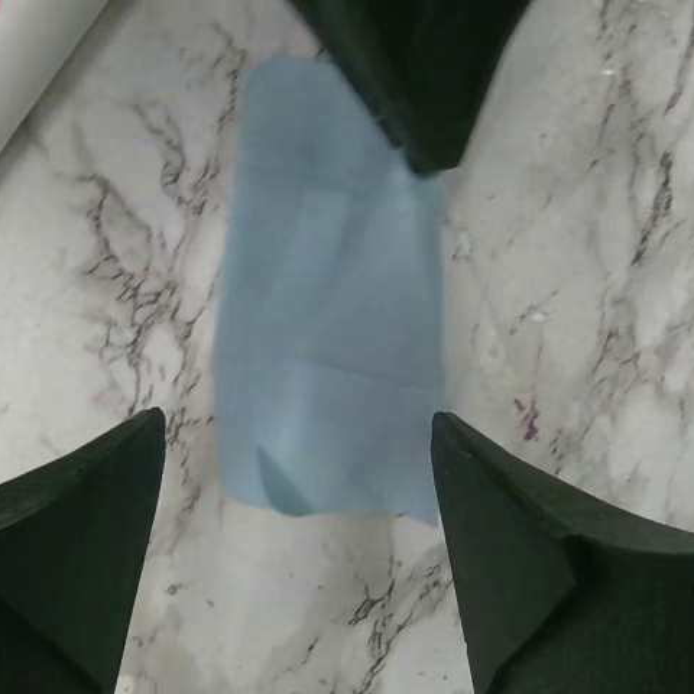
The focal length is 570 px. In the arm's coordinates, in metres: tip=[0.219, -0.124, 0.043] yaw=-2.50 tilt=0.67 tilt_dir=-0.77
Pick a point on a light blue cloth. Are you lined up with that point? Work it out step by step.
Light blue cloth: at (328, 360)
Going straight down, the gripper lands at: (314, 392)
Offset right in the picture ~ 0.005 m
Offset up in the picture ~ 0.010 m
Picture right, in the arm's axes = (cos(yaw), sin(yaw)) = (cos(-2.50), sin(-2.50)) = (-0.801, -0.598)
Picture up, in the arm's axes = (-sin(yaw), cos(yaw)) = (0.598, -0.801)
Move = offset right * picture right + offset up * picture up = 0.005 * (-0.801, -0.598) + 0.010 * (0.598, -0.801) = (0.002, -0.011) m
Goal = tip + move = (0.219, -0.124) + (0.002, -0.011) = (0.221, -0.135) m
Distance to move = sqrt(0.002**2 + (-0.011)**2) = 0.011 m
Lined up (within 0.02 m)? 0.011 < 0.02, so yes
